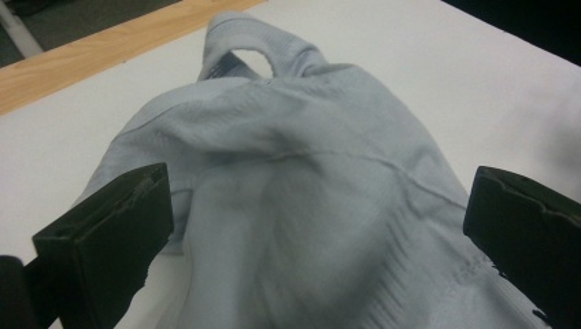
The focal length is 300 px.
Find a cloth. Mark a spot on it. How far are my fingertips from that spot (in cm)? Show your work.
Where the fingertips would meet: at (315, 184), depth ~ 11.4 cm
Cloth: at (295, 137), depth ~ 13.1 cm
Ahead = object depth - fingertip depth = 13.1 - 11.4 = 1.7 cm
Right of the fingertips ~ -0.8 cm
Down from the fingertips ~ -1.9 cm
Total distance = sqrt(ahead**2 + right**2 + down**2) = sqrt(1.7**2 + (-0.8)**2 + (-1.9)**2) = 2.7 cm
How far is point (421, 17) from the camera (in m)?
0.40
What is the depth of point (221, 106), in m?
0.15
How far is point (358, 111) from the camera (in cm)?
13.8
